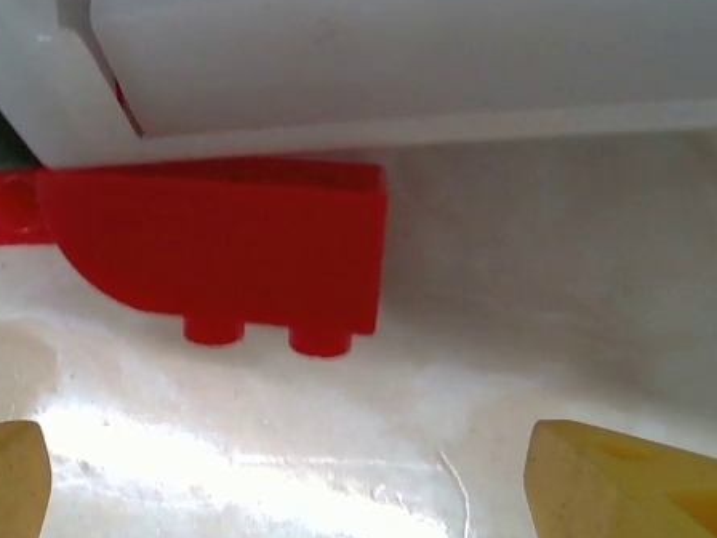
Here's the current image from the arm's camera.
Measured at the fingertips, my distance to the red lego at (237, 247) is 3 centimetres.
